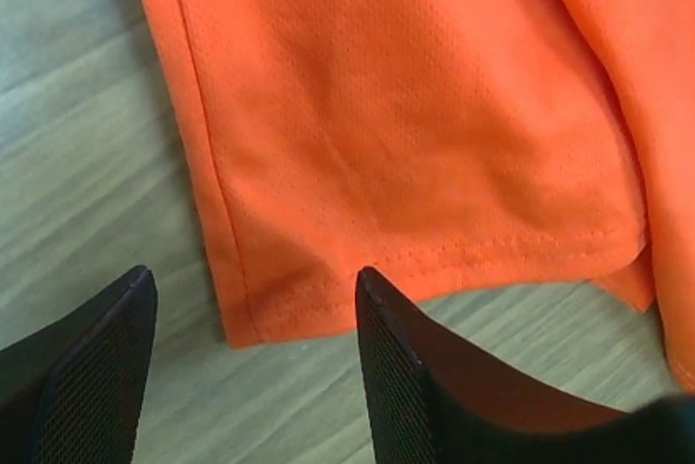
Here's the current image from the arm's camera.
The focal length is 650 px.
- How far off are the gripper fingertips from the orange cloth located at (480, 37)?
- 74 mm
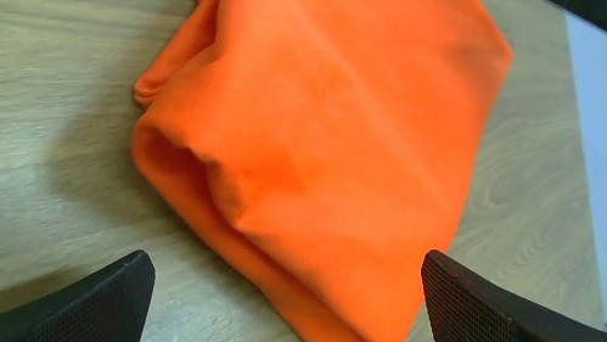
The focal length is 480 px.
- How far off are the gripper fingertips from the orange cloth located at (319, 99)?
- 84 mm
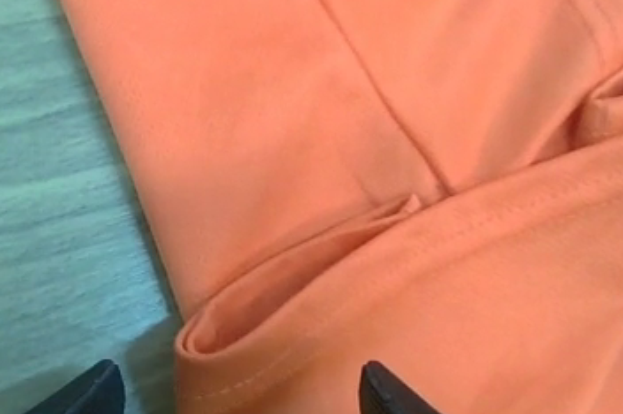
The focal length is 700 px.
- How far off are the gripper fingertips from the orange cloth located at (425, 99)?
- 96 mm
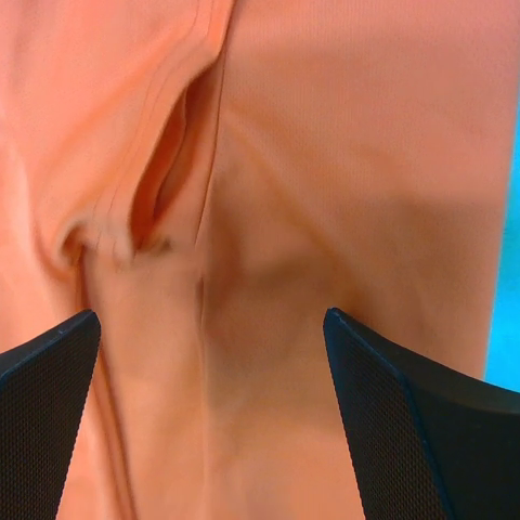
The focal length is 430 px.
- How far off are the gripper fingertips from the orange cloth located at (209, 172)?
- 52 mm
